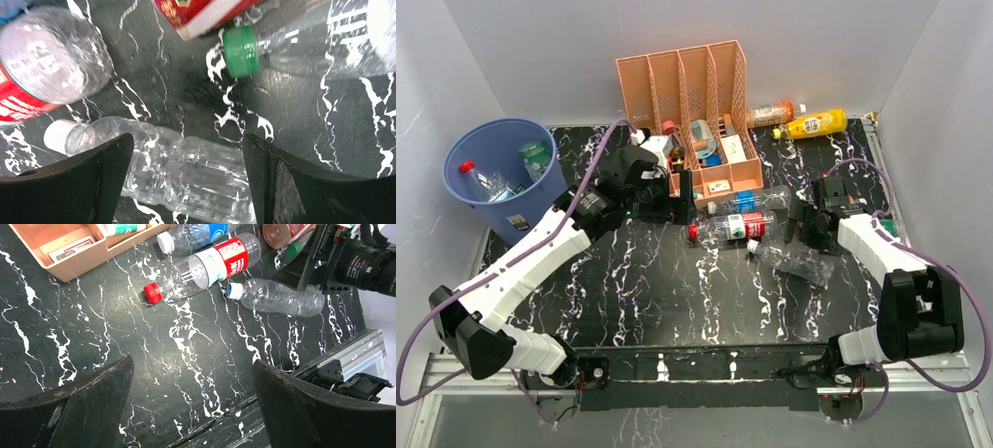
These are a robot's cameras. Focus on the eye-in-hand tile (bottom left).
* **lateral move to align with the red-labelled bottle at pixel (205, 266) (cm; use signs: + is right):** 1.9
* **the red-labelled bottle at pixel (205, 266) along-axis offset from the gripper tips (cm):** 22.3
